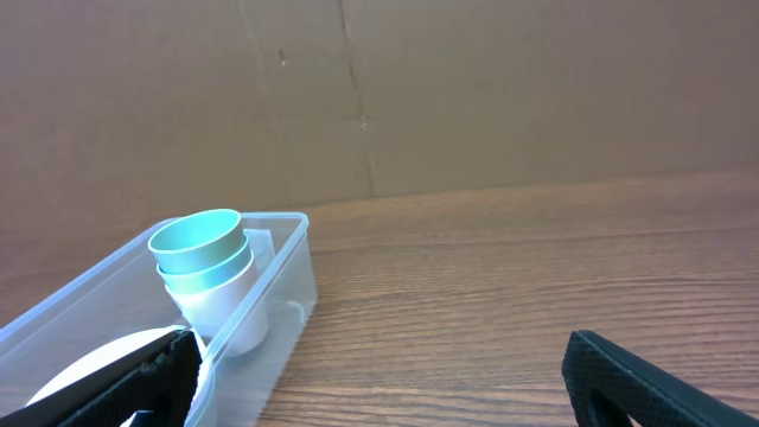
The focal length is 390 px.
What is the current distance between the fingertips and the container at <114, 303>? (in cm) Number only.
36.6
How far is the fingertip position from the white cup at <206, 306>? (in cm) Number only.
26.5
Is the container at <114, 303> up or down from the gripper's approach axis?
down
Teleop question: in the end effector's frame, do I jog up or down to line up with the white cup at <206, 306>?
down
